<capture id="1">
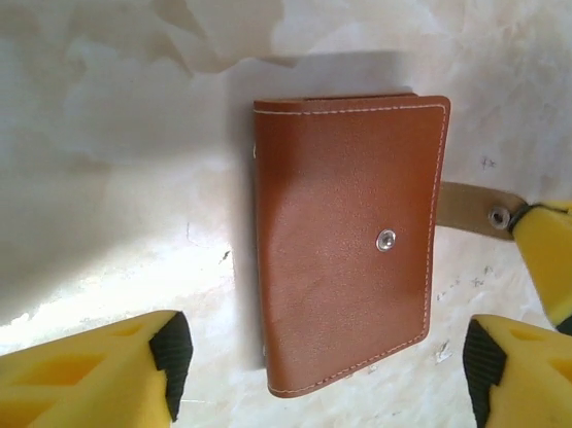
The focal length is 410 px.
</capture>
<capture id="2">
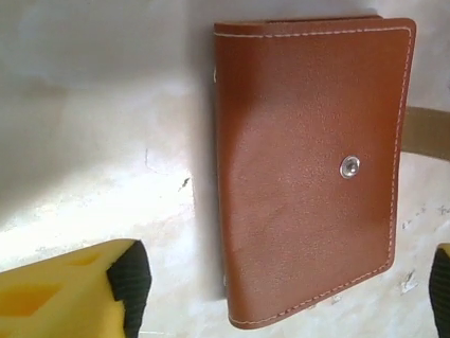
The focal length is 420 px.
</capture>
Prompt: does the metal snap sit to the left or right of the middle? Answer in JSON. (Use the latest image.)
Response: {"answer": "right"}

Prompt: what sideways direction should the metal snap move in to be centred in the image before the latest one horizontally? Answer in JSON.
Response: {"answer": "left"}

